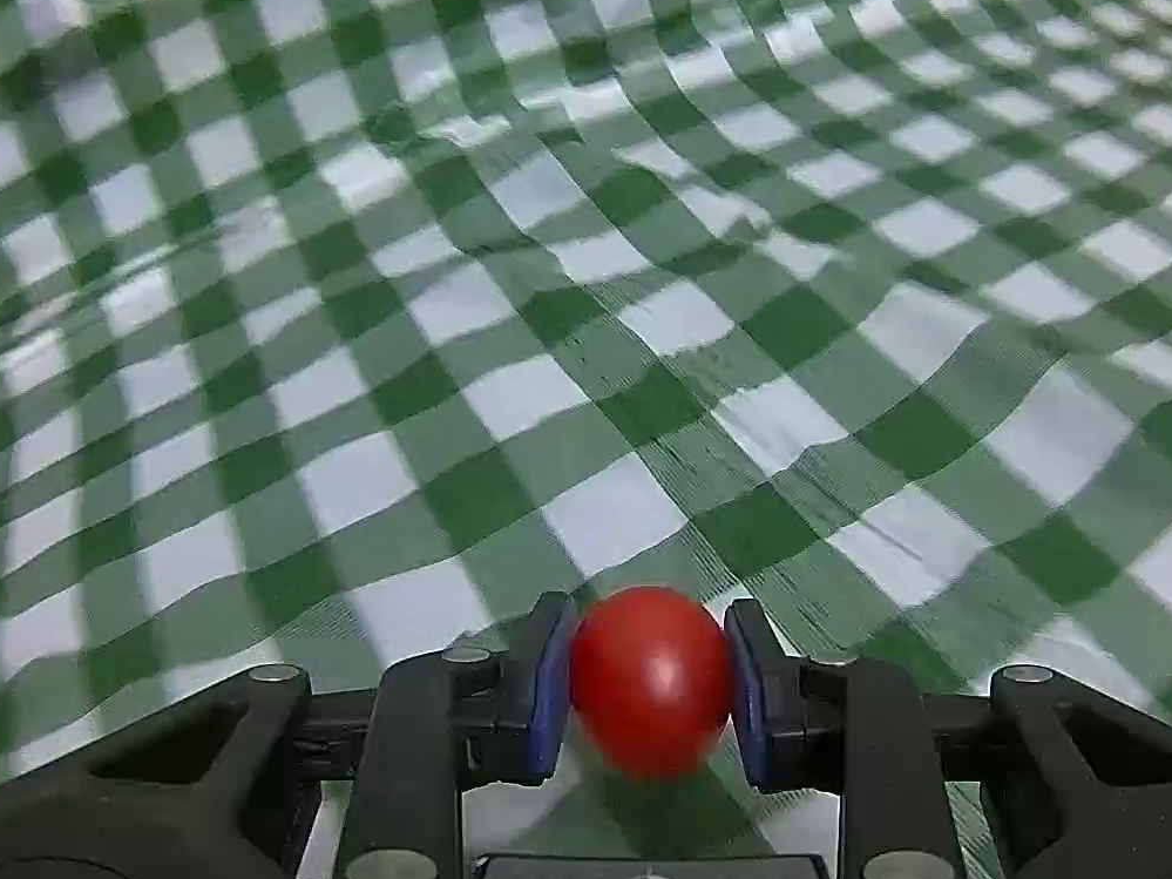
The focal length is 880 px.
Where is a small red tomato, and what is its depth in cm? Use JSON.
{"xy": [649, 665], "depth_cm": 12.6}
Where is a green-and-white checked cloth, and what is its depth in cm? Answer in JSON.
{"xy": [356, 142], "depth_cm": 45.2}
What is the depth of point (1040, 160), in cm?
36.4
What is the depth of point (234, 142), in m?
0.427
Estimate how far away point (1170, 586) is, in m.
0.191
